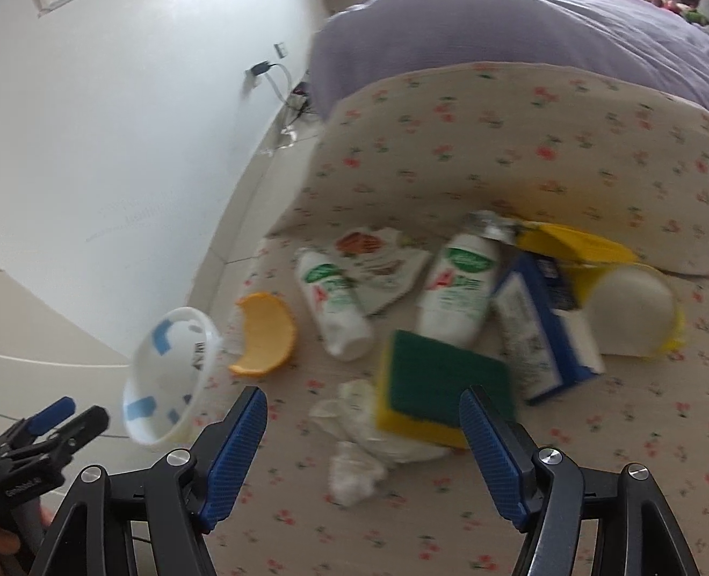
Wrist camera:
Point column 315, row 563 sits 18.1 cm from the camera.
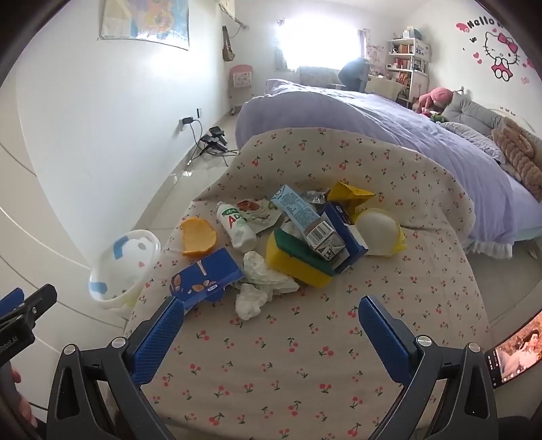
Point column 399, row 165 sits 31.2 cm from the camera.
